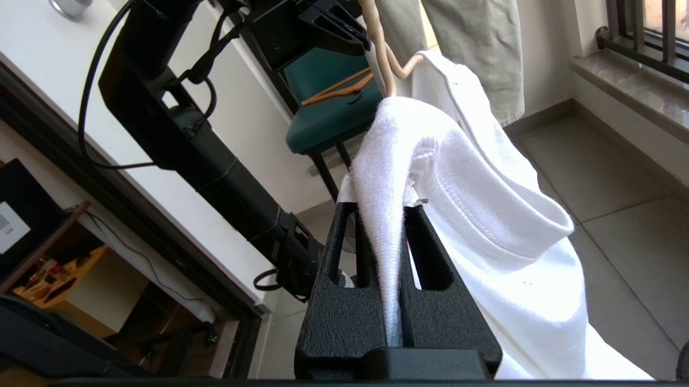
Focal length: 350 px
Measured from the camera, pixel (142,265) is 121.7 centimetres away.
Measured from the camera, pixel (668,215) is 93.3 centimetres away.
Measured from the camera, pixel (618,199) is 104.1 centimetres away.
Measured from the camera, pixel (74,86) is 101.5 centimetres away.
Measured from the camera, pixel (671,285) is 81.3 centimetres away.
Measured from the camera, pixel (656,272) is 84.8 centimetres away.
